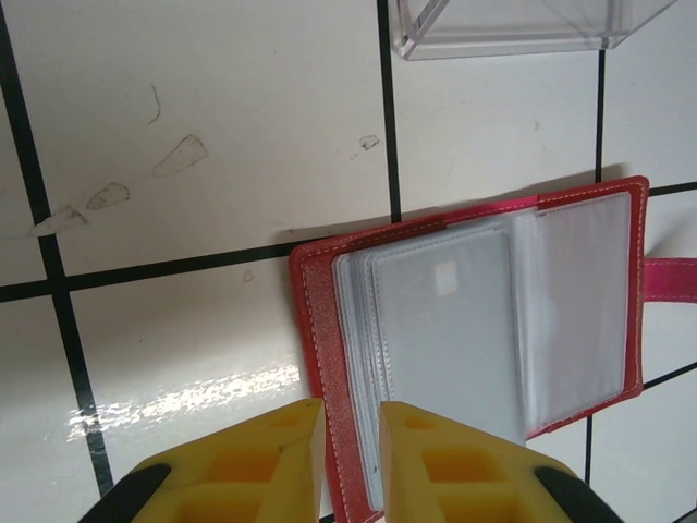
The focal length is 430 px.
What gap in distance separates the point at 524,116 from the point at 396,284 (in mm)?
83

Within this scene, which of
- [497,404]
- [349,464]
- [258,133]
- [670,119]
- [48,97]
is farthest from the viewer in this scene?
[670,119]

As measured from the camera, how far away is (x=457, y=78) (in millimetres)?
147

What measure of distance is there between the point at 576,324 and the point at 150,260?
0.165 metres

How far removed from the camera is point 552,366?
0.179m

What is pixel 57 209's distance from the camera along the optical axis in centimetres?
10.6

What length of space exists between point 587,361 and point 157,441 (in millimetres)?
173

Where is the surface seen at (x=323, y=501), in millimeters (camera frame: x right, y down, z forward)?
(-8, 83, 149)

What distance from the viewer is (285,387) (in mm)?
139

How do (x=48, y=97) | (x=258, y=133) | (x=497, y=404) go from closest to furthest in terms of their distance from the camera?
(x=48, y=97) < (x=258, y=133) < (x=497, y=404)

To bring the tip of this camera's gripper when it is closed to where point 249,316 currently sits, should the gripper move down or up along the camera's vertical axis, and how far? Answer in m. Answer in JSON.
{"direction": "up", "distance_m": 0.018}

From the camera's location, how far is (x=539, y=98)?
0.163m

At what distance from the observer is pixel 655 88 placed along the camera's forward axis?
0.188 meters

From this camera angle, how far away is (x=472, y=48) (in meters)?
0.146

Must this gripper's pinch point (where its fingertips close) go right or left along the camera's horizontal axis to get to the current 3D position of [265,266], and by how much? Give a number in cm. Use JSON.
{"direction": "left", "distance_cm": 2.6}

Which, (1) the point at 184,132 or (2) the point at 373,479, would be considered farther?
(2) the point at 373,479

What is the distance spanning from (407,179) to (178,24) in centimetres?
8.0

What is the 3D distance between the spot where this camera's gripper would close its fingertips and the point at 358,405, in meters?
0.050

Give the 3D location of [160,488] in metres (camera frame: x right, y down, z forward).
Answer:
(-0.025, 0.030, 0.058)

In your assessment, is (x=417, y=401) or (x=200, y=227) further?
(x=417, y=401)

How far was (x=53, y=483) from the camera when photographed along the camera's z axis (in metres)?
0.116

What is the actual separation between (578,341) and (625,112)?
100 mm

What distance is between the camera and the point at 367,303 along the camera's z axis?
5.35 inches

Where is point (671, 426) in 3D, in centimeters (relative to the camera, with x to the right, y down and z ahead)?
(18.1, 9.0, 23.8)

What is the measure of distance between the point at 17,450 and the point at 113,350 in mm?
34

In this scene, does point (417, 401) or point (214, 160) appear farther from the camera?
point (417, 401)

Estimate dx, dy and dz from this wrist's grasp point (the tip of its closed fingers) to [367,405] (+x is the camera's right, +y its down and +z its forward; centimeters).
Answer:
(0.6, 1.3, 5.0)
